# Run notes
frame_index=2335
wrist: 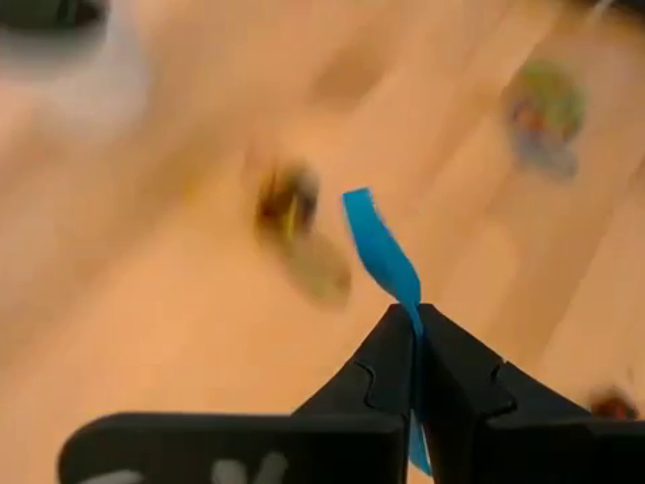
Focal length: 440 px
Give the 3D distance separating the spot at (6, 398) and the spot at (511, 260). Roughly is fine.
Roughly 362 mm

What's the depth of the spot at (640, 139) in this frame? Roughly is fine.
Roughly 383 mm

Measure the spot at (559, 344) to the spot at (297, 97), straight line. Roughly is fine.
Roughly 292 mm

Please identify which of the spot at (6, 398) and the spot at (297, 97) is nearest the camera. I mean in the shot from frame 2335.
The spot at (6, 398)

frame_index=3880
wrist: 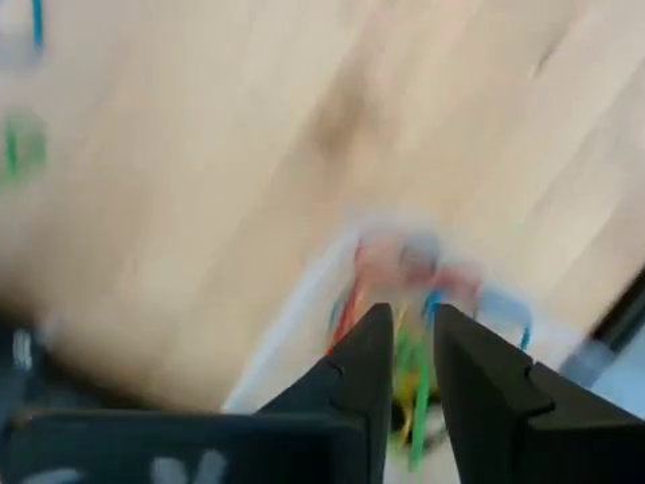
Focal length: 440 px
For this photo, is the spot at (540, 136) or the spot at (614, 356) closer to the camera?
The spot at (540, 136)

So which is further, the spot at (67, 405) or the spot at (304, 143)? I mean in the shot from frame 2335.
The spot at (304, 143)

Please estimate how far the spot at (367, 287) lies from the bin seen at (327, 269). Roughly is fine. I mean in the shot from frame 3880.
Roughly 27 mm

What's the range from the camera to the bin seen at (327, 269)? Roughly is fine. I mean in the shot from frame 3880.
Roughly 259 mm

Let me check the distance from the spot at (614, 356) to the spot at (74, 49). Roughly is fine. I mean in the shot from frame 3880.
Roughly 374 mm

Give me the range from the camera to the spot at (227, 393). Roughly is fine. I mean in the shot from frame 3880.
Roughly 279 mm

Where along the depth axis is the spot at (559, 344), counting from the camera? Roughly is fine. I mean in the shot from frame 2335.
Roughly 312 mm

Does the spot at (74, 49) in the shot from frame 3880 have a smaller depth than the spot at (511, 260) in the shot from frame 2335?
Yes

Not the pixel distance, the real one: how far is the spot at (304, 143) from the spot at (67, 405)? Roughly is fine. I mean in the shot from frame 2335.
Roughly 249 mm

